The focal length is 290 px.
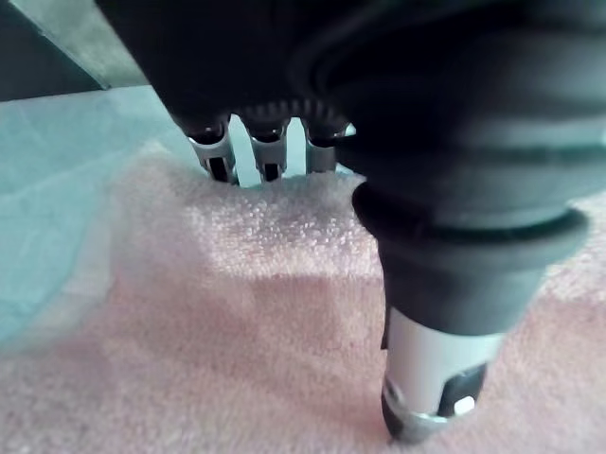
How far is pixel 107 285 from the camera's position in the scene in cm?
16.5

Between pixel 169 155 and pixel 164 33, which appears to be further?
pixel 169 155

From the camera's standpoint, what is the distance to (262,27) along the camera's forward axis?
0.198ft

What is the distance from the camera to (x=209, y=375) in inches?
4.99

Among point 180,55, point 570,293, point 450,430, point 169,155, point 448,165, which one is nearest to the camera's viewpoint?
point 448,165

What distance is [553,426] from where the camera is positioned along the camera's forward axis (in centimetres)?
11.3

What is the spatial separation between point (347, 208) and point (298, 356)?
0.076m

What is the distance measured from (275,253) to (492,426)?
0.387ft

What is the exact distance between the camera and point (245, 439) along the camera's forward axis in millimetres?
110

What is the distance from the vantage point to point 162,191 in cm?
17.8

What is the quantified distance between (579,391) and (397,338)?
10.3 cm

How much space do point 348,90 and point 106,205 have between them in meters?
0.178

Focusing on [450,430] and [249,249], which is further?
[249,249]

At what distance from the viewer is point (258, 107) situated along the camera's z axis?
0.094m

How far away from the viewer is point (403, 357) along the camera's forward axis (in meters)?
0.081

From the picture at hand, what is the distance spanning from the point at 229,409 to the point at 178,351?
0.038 metres

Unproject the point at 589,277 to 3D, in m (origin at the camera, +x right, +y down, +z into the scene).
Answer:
(0.133, 0.020, 0.136)

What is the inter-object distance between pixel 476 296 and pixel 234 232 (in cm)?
12.4

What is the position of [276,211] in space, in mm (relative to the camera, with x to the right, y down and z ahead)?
(-19, -13, 155)

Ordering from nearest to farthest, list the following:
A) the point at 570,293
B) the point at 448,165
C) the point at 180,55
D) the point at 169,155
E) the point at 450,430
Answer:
the point at 448,165 < the point at 180,55 < the point at 450,430 < the point at 570,293 < the point at 169,155

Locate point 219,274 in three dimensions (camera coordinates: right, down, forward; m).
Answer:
(-0.049, 0.021, 0.153)

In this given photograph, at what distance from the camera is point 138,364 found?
0.435ft
